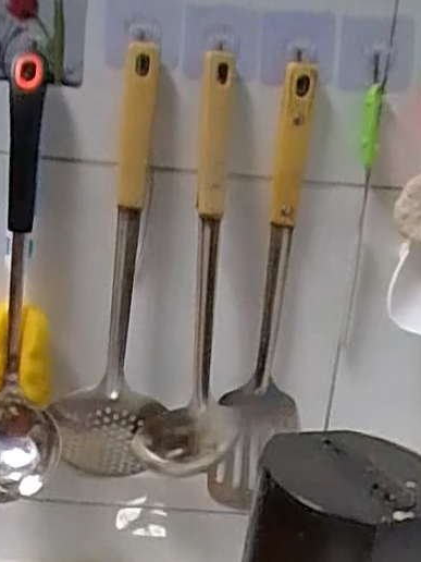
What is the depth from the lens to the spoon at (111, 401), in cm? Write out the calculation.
Edges: (157, 46), (64, 462)
Actual size across the view ≈ 33.6 cm
Apparent size = √((157 − 64)² + (462 − 46)²) = 426 px
Focal length ≈ 730 px
Distance = focal length × actual size ÷ apparent size = 730 × 33.6 ÷ 426 = 57.6 cm
